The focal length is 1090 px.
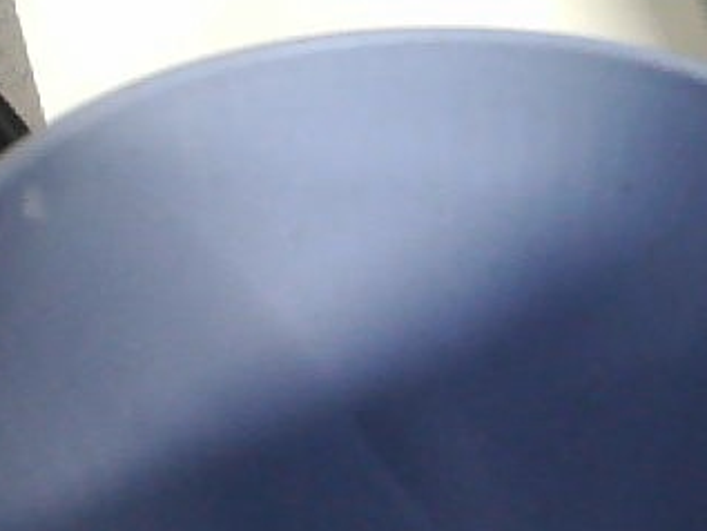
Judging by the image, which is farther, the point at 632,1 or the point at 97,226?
the point at 632,1

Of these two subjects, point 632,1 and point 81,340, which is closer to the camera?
point 81,340

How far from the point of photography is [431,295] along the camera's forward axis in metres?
0.129

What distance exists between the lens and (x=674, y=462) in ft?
0.305

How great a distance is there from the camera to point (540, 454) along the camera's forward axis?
0.132m

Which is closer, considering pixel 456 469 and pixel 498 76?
pixel 498 76

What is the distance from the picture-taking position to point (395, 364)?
13.2cm

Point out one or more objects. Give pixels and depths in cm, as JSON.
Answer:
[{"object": "light blue cup", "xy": [440, 382], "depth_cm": 13.5}]

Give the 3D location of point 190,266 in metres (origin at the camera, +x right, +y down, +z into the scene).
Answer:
(-0.016, 0.000, 0.111)

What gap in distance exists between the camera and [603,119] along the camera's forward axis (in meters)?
0.116

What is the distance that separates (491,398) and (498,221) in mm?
23

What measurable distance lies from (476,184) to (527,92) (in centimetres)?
1.2

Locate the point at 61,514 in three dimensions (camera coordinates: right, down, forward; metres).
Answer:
(-0.022, 0.019, 0.090)

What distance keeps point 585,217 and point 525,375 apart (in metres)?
0.022

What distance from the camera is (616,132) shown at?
4.56 inches

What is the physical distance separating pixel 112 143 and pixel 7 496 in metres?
0.032

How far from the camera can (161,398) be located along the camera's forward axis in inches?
4.19

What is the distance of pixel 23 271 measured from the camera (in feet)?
0.306
